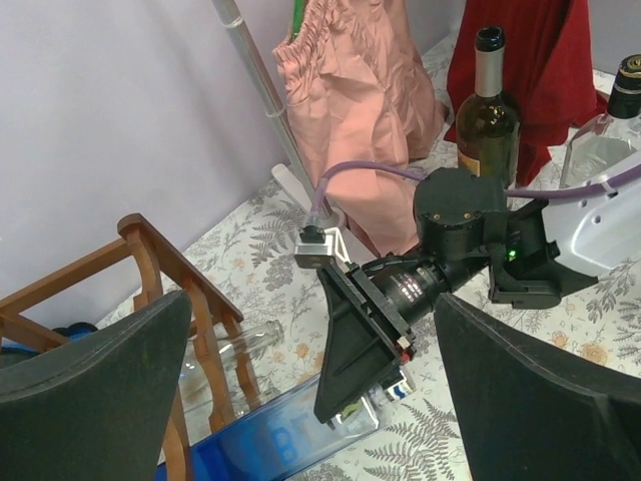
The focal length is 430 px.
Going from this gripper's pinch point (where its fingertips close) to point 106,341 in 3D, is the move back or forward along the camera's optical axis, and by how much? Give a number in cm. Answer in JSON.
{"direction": "back", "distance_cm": 5.2}

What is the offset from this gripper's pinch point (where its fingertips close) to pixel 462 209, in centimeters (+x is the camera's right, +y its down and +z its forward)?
(10.8, -4.3, 17.3)

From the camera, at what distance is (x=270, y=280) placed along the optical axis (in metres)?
0.71

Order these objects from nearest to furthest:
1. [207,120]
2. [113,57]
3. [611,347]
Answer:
[611,347]
[113,57]
[207,120]

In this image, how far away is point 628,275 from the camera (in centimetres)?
54.7

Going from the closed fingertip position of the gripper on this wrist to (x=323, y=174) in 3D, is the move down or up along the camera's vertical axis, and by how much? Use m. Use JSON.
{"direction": "up", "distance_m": 0.087}

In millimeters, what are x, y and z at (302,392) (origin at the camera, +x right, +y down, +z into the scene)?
(-15, 131, 369)

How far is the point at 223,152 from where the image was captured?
746 mm

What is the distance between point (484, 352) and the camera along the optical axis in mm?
105

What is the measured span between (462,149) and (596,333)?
0.28 meters

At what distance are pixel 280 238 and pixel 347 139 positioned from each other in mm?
323

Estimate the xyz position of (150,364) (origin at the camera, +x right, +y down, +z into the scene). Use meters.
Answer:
(-0.045, 0.033, 0.113)

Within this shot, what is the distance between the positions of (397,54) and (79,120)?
43.3 centimetres

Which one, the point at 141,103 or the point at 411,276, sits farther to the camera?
the point at 141,103

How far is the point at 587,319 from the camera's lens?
532mm

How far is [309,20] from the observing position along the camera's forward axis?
1.263ft

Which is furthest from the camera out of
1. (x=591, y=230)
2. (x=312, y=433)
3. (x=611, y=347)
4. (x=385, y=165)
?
(x=611, y=347)

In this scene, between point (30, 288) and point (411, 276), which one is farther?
point (30, 288)

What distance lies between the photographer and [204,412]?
0.61 meters

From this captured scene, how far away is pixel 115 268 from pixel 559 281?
67.1 cm

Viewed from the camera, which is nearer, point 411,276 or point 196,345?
point 411,276

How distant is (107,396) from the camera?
3.55 inches

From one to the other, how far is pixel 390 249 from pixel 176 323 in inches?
16.99

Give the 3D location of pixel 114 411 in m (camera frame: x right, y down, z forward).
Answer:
(-0.045, 0.038, 0.094)

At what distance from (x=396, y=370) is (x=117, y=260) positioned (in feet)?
1.15

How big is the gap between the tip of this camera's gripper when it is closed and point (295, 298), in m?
0.53

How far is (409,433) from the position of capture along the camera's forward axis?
51.9cm
